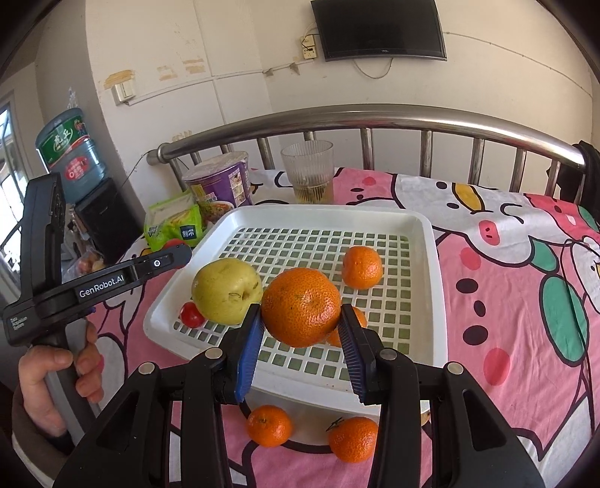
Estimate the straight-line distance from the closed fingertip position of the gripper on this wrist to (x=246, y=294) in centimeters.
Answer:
10.0

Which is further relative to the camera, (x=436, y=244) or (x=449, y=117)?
(x=449, y=117)

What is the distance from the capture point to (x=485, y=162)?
1074 millimetres

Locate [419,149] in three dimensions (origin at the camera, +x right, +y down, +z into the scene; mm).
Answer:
(788, -659, 1246)

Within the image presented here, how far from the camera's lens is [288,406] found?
170 millimetres

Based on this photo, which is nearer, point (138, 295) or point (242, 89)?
point (138, 295)

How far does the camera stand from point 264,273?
0.942ft

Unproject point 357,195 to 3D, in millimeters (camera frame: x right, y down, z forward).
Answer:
(112, -105, 414)

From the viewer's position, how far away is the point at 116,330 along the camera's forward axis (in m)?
0.256

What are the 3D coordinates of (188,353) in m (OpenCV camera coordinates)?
(-0.104, 0.097, 0.186)

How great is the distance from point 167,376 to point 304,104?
1709 millimetres

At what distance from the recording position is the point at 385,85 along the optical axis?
3.562ft

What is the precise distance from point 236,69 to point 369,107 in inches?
45.90

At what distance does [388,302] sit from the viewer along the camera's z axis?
0.221 metres

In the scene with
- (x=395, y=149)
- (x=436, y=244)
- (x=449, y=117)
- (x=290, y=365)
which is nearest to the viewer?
(x=290, y=365)

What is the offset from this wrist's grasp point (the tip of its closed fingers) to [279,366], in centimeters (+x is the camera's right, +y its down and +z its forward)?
(-1.8, 6.9, 6.2)

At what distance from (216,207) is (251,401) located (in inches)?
12.78

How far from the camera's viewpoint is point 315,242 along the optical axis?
0.313m

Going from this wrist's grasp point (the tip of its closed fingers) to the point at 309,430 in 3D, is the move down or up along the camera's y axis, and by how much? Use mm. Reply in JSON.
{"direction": "down", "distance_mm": 113}

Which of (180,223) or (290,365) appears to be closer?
(290,365)

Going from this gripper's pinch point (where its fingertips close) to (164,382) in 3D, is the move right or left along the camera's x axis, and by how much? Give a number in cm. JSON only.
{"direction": "left", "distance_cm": 5.0}

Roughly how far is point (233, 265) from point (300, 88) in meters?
1.584

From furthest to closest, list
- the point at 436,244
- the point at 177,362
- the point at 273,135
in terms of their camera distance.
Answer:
the point at 273,135
the point at 436,244
the point at 177,362

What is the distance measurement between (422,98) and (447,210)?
1233 millimetres

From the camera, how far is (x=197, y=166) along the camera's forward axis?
417 millimetres

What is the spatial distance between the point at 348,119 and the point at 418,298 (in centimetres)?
41.8

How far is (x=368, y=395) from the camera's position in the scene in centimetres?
6.5
